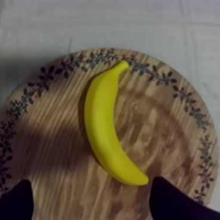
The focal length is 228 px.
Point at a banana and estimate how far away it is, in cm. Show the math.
Position in the image: (108, 126)
Edges: (100, 73), (119, 181)
Size in pixels = √((119 − 100)² + (181 − 73)²) = 110 px
Actual size ≈ 14.1 cm
Depth = focal length × actual size / size in pixels = 228 × 14.1 / 110 = 29.2 cm
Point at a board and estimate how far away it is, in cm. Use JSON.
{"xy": [37, 152], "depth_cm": 29.0}
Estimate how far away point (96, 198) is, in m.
0.301
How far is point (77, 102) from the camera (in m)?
0.294
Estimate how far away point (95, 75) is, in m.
0.290
